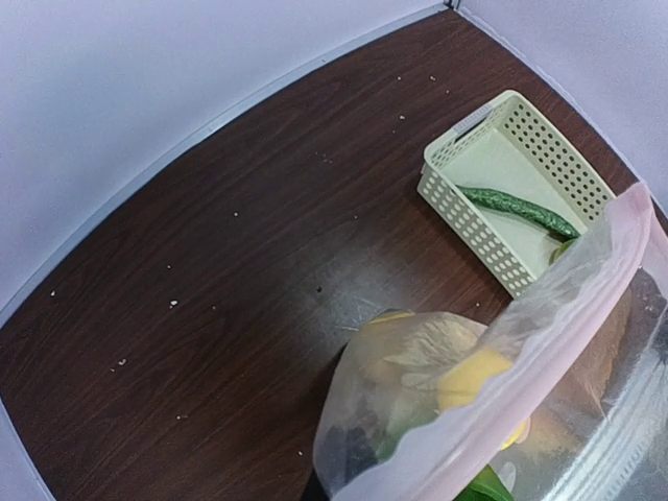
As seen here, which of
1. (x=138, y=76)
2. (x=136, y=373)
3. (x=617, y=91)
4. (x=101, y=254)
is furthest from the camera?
(x=617, y=91)

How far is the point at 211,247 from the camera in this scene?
1.392 feet

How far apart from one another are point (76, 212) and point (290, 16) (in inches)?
16.70

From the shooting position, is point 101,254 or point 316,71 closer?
point 101,254

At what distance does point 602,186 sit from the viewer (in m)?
0.392

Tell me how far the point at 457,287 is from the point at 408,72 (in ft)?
1.193

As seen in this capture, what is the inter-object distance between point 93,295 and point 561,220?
0.659 m

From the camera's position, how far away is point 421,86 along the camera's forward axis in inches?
20.29

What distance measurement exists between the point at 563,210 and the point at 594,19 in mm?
371

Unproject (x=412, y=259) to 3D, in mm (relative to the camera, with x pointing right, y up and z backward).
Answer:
(87, 2, -432)

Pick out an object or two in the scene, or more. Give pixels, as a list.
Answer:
- bag (418, 407)

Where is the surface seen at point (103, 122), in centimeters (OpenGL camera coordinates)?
(-30.1, 17.5, -34.9)

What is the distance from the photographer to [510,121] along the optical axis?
460 millimetres

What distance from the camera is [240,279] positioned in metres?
0.415

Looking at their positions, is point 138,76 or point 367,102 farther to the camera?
point 367,102

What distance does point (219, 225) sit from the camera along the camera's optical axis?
17.04 inches

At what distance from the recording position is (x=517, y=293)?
40.6 centimetres

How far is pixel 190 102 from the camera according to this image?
0.433 metres
